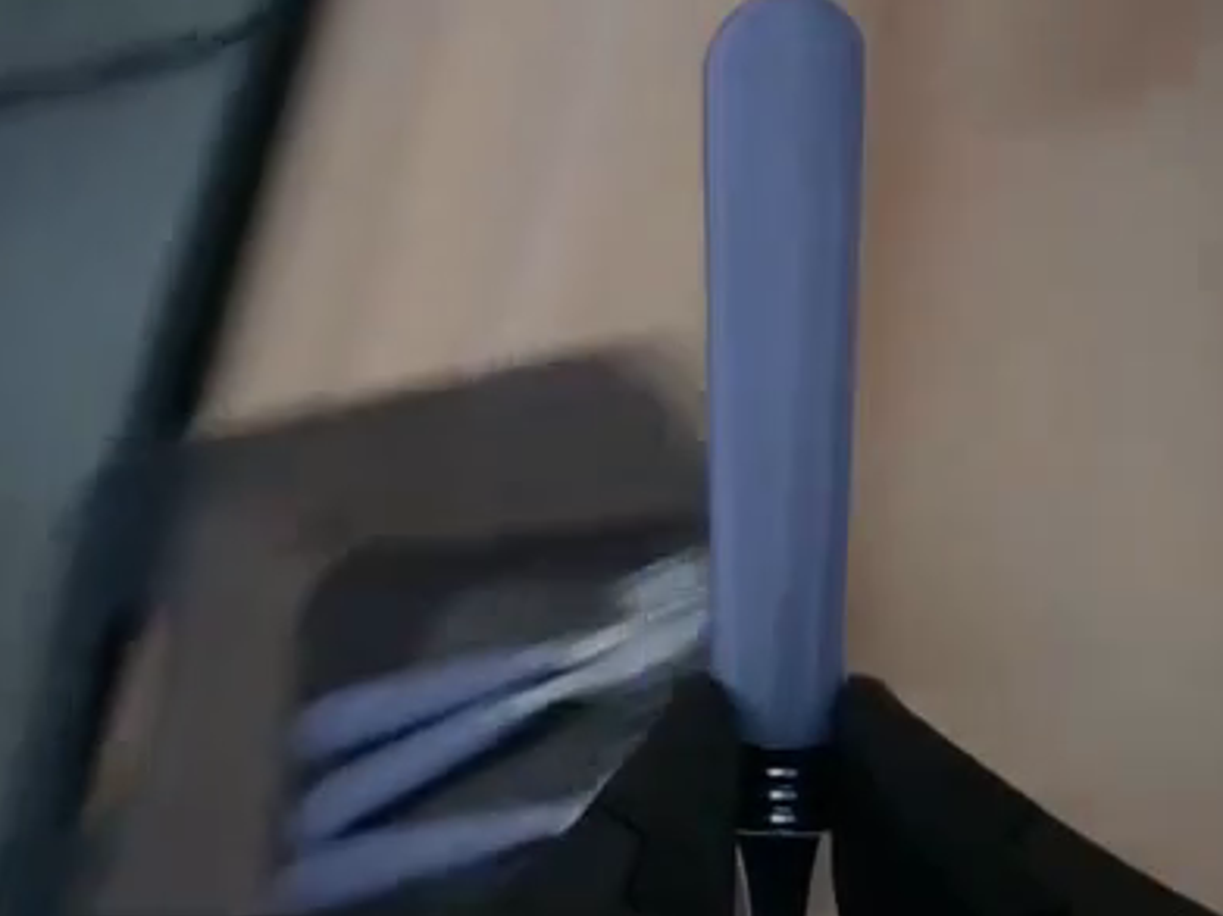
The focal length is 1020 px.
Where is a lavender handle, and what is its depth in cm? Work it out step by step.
Position in the image: (783, 67)
Endpoints: (708, 370), (852, 370)
Span in the image = 852 - 708 = 144 px
True span ≈ 1.5 cm
Depth = focal length × true span / span in the image = 1020 × 1.5 / 144 = 10.6 cm
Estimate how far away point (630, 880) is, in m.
0.06
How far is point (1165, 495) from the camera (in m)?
0.23
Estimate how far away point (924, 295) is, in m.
0.27
